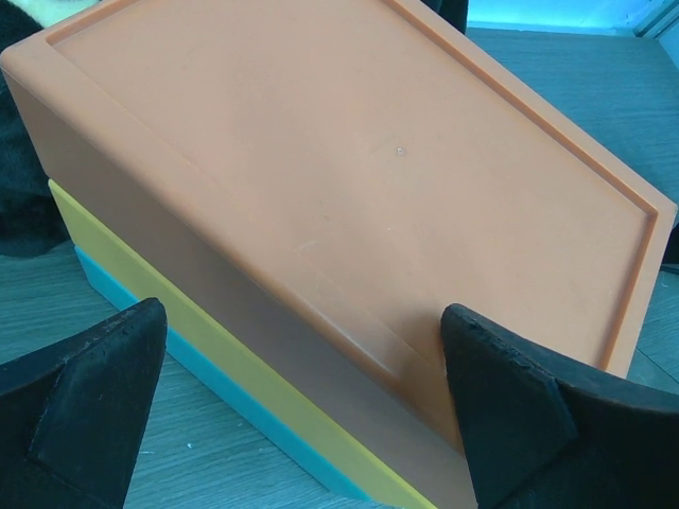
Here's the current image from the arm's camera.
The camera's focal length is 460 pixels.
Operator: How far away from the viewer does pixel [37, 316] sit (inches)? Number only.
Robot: 11.9
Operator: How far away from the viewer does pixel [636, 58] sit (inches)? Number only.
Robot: 28.3
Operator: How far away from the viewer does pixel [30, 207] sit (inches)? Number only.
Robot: 11.7
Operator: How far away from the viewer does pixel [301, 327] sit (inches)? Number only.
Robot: 5.8
